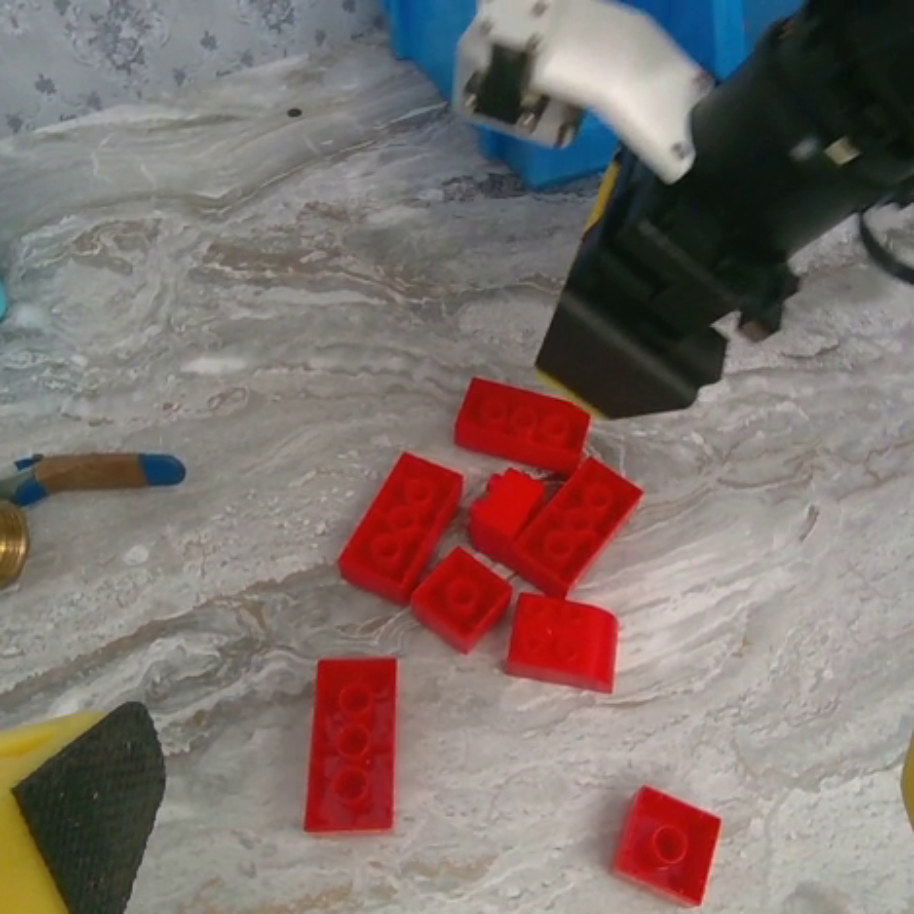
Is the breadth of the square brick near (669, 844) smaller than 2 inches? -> yes
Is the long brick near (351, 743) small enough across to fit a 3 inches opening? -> yes
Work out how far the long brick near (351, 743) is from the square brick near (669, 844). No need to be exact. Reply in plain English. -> It comes to 5 inches.
